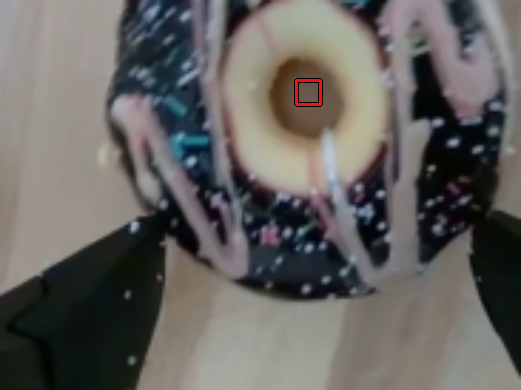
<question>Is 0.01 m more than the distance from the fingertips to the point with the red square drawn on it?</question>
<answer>No.</answer>
